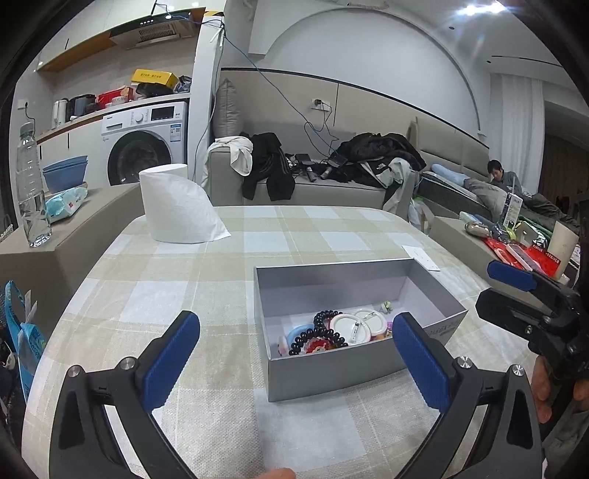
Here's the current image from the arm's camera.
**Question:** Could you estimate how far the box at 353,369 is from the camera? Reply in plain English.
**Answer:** About 0.143 m.

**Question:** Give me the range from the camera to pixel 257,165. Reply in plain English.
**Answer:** 1.188 m.

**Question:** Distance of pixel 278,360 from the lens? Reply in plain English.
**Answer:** The camera is 0.116 m from pixel 278,360.

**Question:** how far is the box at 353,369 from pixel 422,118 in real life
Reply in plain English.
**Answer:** Close to 2.483 m.

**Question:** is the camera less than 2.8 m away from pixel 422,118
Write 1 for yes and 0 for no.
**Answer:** 1

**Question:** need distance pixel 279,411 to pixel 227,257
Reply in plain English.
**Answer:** Roughly 0.228 m.

